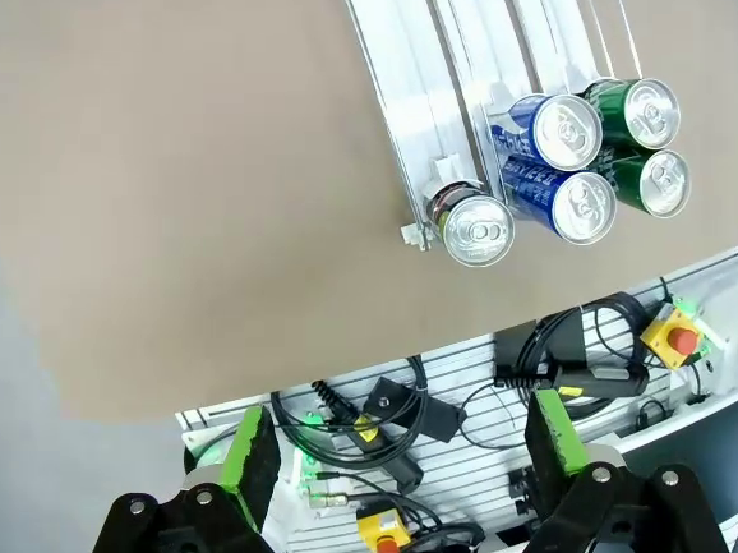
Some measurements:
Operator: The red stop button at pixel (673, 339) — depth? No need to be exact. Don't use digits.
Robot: Five hundred sixty-eight millimetres
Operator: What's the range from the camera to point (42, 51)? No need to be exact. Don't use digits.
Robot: Three hundred seventy-three millimetres
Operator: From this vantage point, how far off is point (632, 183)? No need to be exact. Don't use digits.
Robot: Three hundred six millimetres
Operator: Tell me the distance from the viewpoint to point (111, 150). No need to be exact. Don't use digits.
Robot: Four hundred sixteen millimetres
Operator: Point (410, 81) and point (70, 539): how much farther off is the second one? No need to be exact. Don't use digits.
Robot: One thousand eighty-nine millimetres
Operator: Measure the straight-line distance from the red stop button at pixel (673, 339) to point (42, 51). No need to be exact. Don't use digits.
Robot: Eight hundred ninety-two millimetres
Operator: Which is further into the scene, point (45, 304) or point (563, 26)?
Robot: Point (45, 304)
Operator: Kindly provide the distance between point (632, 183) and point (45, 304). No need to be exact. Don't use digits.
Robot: Six hundred twenty-six millimetres
